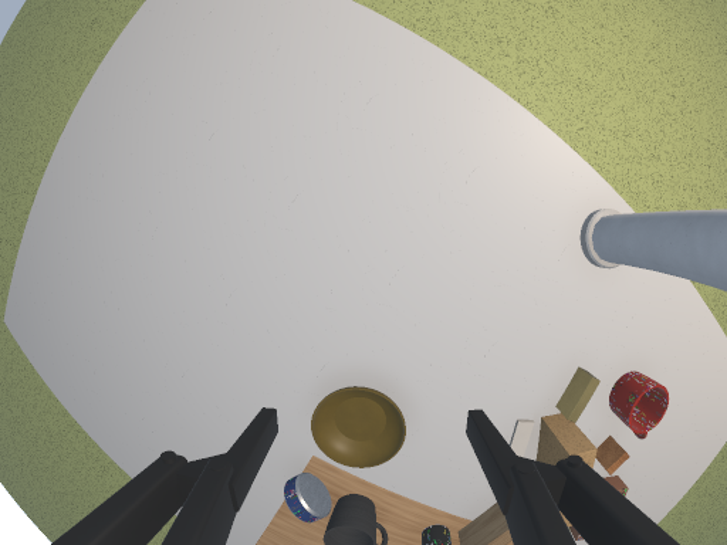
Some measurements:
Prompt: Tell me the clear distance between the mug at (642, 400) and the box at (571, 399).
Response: approximately 7.1 centimetres

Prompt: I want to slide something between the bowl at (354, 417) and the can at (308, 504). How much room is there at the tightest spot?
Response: approximately 6.8 centimetres

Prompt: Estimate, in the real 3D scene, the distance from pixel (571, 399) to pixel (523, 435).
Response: approximately 9.7 centimetres

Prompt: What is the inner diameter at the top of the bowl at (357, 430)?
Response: approximately 13.5 centimetres

